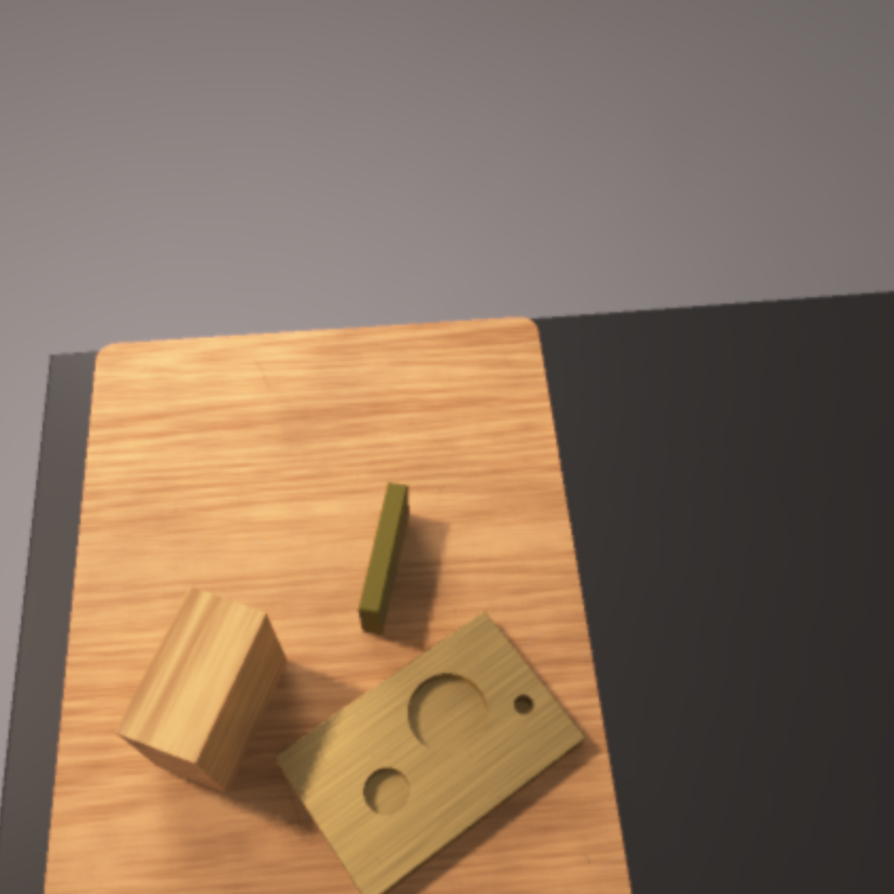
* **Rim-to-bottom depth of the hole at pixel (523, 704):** 0.4 inches
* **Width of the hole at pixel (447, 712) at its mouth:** 1.5 inches
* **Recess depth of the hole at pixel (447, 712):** 0.3 inches
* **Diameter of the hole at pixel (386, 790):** 0.8 inches
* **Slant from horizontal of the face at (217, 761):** 90°
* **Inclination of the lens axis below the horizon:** 59°
